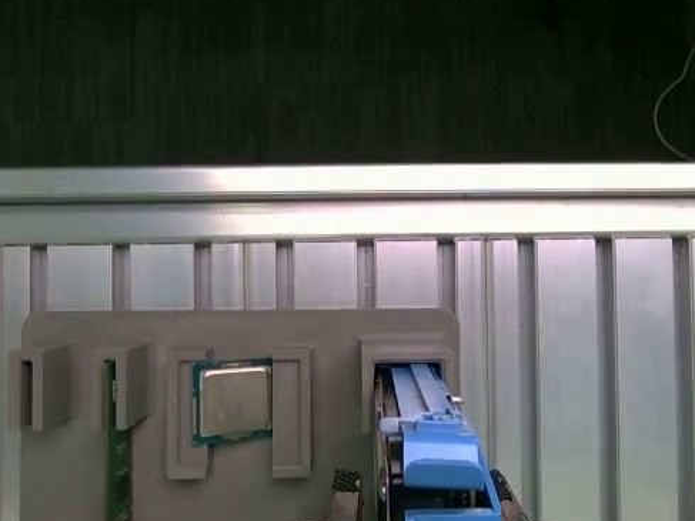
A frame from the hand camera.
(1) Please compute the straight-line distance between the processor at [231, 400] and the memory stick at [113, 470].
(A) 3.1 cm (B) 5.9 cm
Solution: (B)
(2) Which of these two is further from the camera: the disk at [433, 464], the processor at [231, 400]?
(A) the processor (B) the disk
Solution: (A)
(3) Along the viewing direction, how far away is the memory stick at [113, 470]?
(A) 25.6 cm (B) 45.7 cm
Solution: (A)
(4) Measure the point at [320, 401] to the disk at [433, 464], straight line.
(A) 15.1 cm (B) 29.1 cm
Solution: (A)
